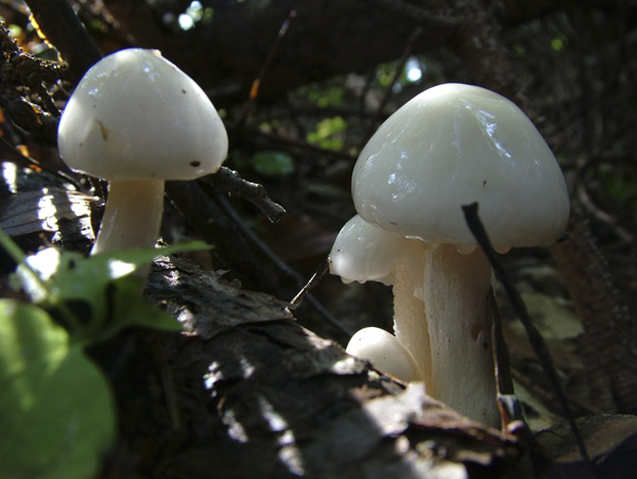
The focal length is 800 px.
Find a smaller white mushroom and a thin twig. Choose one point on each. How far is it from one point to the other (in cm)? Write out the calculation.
Smaller white mushroom: at (138, 140), depth: about 18.0 cm
Thin twig: at (526, 322), depth: about 18.2 cm
Difference in the image plane: about 9.6 cm
Depth difference = 18.2 - 18.0 = 0.2 cm
Distance = sqrt(difference in the image plane^2 + depth difference^2) = sqrt(9.6^2 + 0.2^2) = 9.6 cm
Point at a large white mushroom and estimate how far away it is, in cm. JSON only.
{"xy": [428, 211], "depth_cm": 20.0}
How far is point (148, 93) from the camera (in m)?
0.185
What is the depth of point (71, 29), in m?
0.271
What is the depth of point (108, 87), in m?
0.185
